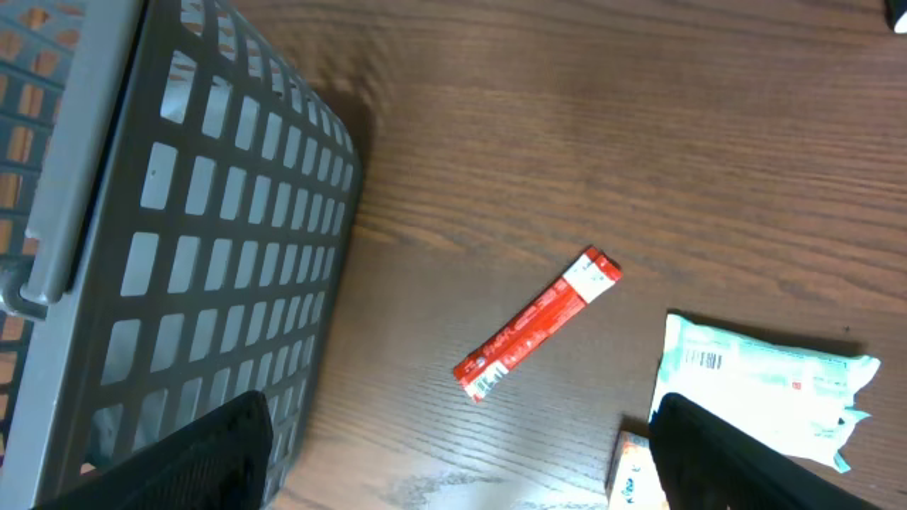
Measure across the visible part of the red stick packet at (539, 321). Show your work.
Actual size ~ 15.8 cm
Edges: (464, 388), (608, 260)
Apparent size = sqrt((608 - 464)**2 + (388 - 260)**2) = 193 px
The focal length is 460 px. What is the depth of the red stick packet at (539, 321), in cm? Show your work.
Depth = focal length * actual size / apparent size = 460 * 15.8 / 193 = 37.7 cm
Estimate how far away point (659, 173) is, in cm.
36.3
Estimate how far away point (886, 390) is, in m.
0.32
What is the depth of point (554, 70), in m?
0.39
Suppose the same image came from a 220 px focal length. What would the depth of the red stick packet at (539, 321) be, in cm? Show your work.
Depth = focal length * actual size / apparent size = 220 * 15.8 / 193 = 18.0 cm
